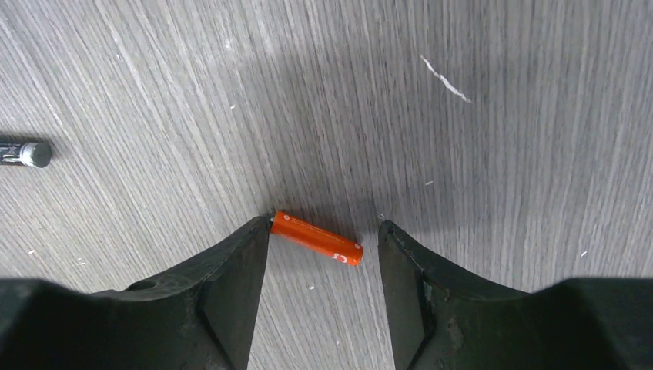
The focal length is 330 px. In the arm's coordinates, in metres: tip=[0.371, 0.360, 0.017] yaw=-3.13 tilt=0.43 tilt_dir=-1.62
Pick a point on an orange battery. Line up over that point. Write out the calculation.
Orange battery: at (320, 240)
Where the gripper would land: (321, 223)
Error right in the picture ≈ 0.000 m
Error up in the picture ≈ -0.006 m
Picture right, in the arm's axes = (cos(yaw), sin(yaw)) = (cos(-3.13), sin(-3.13)) = (-1.000, -0.012)
Picture up, in the arm's axes = (-sin(yaw), cos(yaw)) = (0.012, -1.000)
Move = error right × picture right + error up × picture up = 0.000 × (-1.000, -0.012) + (-0.006) × (0.012, -1.000) = (0.000, 0.006) m
Goal = tip + move = (0.371, 0.360) + (0.000, 0.006) = (0.371, 0.366) m
Distance to move = √(0.000² + 0.006²) = 0.006 m
Lined up already (within 0.02 m)? 0.006 < 0.02, so yes
